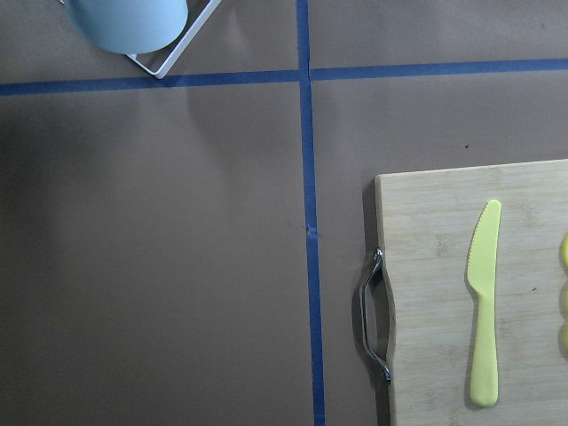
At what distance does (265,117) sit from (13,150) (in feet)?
0.724

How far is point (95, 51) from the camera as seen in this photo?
35.5cm

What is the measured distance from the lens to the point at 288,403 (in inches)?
14.40

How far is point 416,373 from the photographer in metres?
0.353

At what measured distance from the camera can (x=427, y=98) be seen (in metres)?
0.357

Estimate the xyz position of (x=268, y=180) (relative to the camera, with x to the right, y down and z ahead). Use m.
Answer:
(-0.014, -0.030, 0.359)

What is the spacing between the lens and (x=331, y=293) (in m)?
0.363

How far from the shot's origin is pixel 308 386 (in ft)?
1.199

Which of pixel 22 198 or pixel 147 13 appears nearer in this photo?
pixel 147 13

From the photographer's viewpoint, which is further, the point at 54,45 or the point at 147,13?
the point at 54,45

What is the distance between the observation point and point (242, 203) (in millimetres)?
360

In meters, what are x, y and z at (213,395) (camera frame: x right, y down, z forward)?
(-0.063, 0.159, 0.365)

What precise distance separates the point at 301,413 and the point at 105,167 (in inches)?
10.88

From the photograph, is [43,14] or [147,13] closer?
[147,13]

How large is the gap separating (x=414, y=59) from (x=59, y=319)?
383mm

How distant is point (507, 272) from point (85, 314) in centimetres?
36.5

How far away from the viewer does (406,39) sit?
355mm

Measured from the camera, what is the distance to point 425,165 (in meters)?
0.359

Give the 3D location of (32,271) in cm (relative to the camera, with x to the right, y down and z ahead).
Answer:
(-22.1, 4.9, 36.1)

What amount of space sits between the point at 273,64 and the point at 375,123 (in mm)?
102

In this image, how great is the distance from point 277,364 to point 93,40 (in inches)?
11.28
